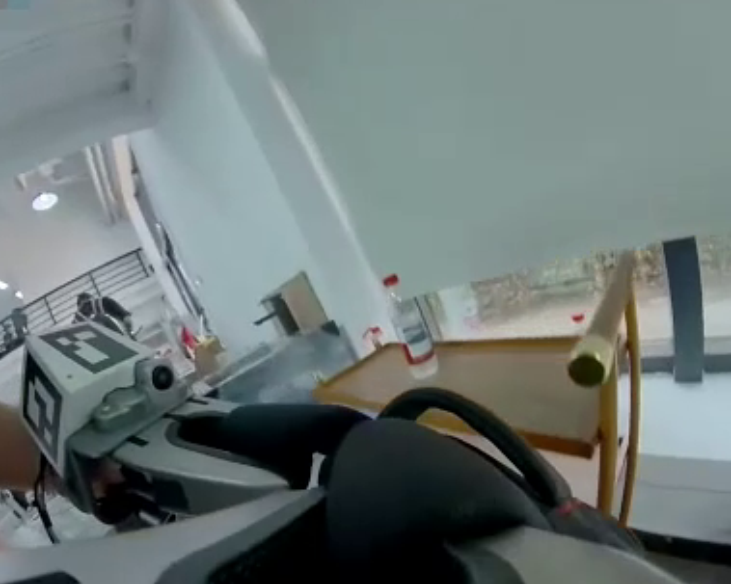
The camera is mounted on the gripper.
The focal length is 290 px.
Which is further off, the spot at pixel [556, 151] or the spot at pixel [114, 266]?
spot at pixel [114, 266]
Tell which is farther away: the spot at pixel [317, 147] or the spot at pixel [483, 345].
spot at pixel [317, 147]
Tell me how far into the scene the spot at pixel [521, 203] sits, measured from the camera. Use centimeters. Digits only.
71.1
